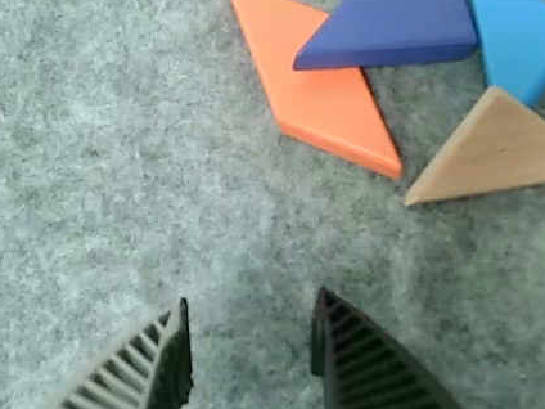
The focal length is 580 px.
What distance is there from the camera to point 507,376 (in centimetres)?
13.3

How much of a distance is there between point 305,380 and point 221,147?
60mm

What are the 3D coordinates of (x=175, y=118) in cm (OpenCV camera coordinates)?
(-2.5, -2.2, 15.1)

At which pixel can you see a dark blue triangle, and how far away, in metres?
(399, 9), 0.147 metres

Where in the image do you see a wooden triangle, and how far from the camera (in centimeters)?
[501, 151], 13.6 centimeters

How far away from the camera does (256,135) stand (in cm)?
14.9

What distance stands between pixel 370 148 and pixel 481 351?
0.173 feet

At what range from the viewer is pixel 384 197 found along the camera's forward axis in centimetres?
14.3

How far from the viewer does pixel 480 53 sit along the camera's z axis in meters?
0.150

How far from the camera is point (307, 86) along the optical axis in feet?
0.483

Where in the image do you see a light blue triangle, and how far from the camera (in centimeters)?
(521, 35), 14.0 centimeters

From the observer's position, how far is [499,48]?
0.460 feet

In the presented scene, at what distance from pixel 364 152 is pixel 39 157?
0.083m

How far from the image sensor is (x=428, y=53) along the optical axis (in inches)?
5.83

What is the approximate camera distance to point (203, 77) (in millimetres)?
153

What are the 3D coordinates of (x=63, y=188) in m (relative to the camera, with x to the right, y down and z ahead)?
(-0.054, -0.004, 0.148)
